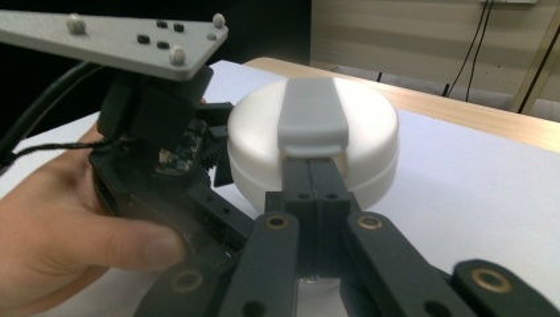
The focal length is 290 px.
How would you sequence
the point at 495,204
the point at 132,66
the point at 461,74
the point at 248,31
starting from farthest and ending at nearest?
the point at 461,74 > the point at 248,31 > the point at 495,204 > the point at 132,66

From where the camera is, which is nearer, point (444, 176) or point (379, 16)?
point (444, 176)

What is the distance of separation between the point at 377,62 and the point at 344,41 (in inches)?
7.87

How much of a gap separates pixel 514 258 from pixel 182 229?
0.21 metres

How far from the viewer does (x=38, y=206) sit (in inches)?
4.80

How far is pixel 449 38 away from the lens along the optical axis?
118.3 cm

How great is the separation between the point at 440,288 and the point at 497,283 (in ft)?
0.04

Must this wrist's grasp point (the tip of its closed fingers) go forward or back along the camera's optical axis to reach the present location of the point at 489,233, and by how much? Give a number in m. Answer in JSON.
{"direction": "forward", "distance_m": 0.090}

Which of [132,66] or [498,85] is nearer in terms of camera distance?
[132,66]

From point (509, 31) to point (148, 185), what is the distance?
139.8 centimetres

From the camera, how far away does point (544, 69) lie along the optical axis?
107.0 cm

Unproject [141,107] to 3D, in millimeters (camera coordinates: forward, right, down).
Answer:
(107, -51, -19)

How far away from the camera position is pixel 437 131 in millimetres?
304

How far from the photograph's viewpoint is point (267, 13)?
1.02 metres

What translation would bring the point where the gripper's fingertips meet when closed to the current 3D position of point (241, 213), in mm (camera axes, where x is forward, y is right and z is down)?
(10, -25, 17)

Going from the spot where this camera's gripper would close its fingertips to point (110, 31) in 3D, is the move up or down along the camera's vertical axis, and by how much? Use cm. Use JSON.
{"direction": "up", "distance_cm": 5.2}

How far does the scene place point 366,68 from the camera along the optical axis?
1472 millimetres

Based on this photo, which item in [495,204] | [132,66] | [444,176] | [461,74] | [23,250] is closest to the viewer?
[132,66]

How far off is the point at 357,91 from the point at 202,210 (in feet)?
0.29

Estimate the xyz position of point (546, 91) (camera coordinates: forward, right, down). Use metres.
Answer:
(1.107, 1.034, -0.257)

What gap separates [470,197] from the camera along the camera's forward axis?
9.04 inches

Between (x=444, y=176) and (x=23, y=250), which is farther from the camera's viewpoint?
(x=444, y=176)

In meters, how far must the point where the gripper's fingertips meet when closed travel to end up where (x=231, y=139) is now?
0.03

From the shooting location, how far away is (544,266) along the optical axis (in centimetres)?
18.0

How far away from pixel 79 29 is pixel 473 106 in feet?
1.41

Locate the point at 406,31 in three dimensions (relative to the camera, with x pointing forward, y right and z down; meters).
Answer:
(1.263, 0.560, -0.563)

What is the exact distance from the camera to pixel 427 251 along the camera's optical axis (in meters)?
0.20
